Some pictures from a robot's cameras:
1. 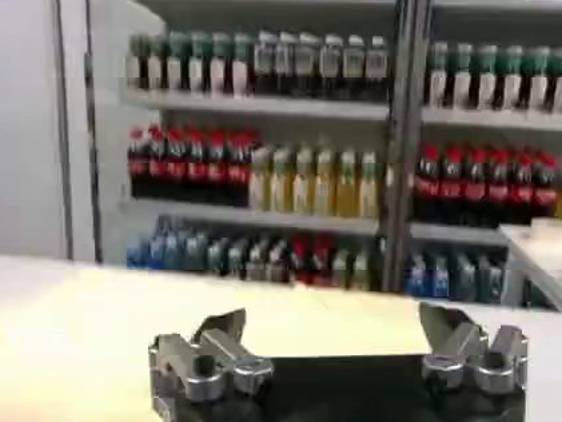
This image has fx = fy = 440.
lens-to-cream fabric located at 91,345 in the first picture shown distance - 51 centimetres.
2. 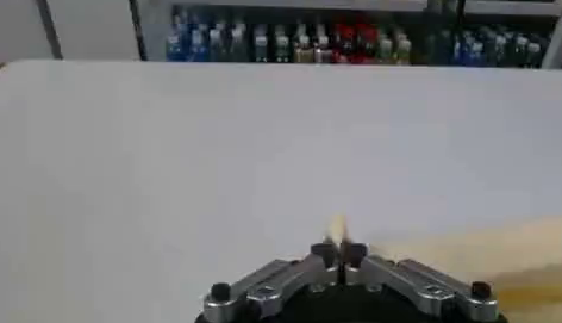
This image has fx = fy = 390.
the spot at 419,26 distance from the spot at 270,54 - 53 centimetres.
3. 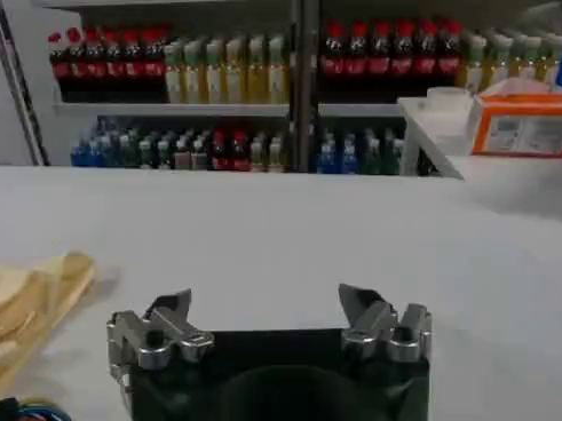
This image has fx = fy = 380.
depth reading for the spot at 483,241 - 44 centimetres.
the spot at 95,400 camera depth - 26 centimetres.
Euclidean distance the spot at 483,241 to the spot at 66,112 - 144 centimetres.
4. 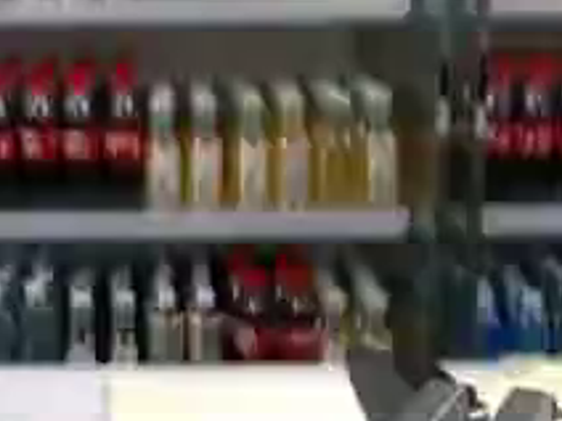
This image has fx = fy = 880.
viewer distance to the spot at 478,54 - 139 centimetres.
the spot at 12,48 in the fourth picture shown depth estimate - 166 centimetres.
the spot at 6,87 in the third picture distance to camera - 201 centimetres.
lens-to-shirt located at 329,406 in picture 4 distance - 67 centimetres.
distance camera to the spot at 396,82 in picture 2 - 55 centimetres.
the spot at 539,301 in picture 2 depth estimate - 25 centimetres.
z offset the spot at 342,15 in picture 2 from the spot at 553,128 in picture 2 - 98 centimetres.
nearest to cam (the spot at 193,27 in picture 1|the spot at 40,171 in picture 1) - The spot at 193,27 in picture 1.
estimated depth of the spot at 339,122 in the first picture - 169 centimetres.
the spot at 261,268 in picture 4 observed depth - 157 centimetres.
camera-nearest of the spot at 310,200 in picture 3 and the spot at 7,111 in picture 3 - The spot at 310,200 in picture 3.
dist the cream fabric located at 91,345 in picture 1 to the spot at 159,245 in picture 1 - 111 centimetres.
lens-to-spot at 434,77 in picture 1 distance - 131 centimetres.
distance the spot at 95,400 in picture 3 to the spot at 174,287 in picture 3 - 13 centimetres.
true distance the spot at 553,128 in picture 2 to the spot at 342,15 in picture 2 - 111 centimetres.
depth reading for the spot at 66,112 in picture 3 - 137 centimetres.
